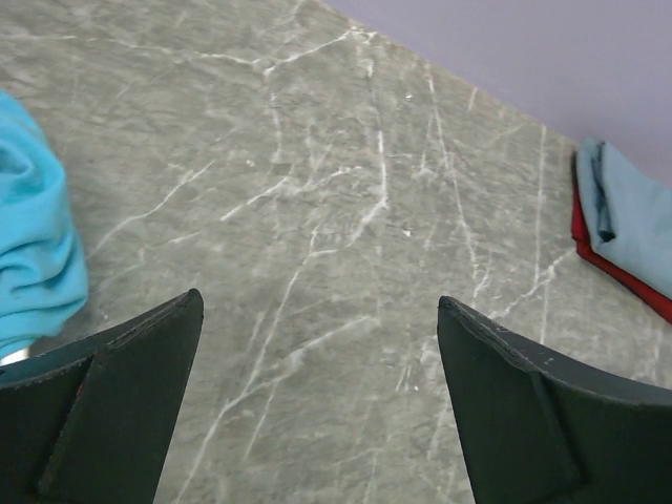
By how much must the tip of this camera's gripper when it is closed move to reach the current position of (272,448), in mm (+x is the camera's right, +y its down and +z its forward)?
(-40, 125, 151)

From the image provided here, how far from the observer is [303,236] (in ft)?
1.239

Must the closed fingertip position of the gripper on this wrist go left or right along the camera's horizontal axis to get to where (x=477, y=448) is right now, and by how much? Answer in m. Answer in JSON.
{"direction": "right", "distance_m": 0.043}

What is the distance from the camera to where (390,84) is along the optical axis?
0.515m

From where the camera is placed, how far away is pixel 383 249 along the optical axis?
416 mm

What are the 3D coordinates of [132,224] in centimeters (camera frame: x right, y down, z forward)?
(-15.3, -2.3, 31.0)

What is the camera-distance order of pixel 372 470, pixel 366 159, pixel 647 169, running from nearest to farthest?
pixel 372 470 < pixel 366 159 < pixel 647 169

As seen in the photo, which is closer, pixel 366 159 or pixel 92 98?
pixel 92 98

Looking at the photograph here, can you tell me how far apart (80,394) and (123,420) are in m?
0.020

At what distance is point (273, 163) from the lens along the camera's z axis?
391 millimetres

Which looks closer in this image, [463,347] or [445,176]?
[463,347]

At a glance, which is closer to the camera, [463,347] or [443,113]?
[463,347]

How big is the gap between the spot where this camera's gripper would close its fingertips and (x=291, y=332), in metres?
0.198

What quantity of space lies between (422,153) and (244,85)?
22.1 centimetres

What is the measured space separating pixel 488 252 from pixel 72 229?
0.425 m

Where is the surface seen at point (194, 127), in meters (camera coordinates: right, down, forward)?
(-0.124, -0.113, 0.364)

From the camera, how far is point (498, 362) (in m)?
0.093

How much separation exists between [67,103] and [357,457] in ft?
1.188

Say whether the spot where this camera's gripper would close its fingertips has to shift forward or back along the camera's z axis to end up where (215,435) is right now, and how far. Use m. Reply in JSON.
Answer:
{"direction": "forward", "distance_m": 0.136}

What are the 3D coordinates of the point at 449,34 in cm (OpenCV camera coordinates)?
(15.3, -29.3, 54.1)

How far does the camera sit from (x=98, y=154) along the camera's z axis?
1.037 feet

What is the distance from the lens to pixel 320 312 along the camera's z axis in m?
0.358

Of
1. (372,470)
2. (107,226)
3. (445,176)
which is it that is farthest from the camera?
(445,176)

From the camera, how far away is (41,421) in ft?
0.227

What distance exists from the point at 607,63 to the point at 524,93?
0.352ft

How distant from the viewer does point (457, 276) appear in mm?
451

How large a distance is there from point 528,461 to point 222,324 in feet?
0.876
